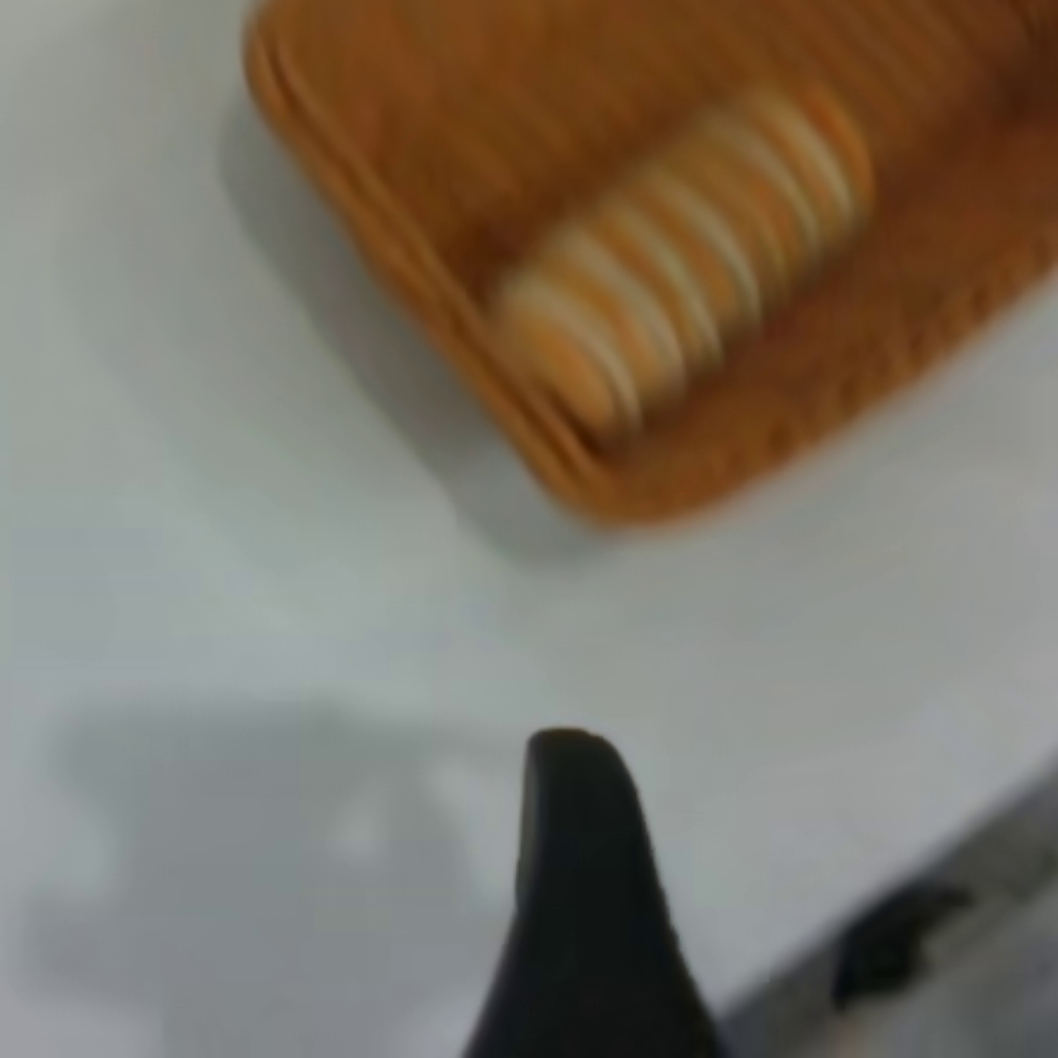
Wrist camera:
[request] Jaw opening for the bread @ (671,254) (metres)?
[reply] around 0.06 m
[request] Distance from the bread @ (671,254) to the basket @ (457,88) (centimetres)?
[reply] around 10 cm
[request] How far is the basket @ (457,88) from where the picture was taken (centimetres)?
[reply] around 49 cm
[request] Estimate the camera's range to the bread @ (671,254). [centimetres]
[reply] around 44 cm
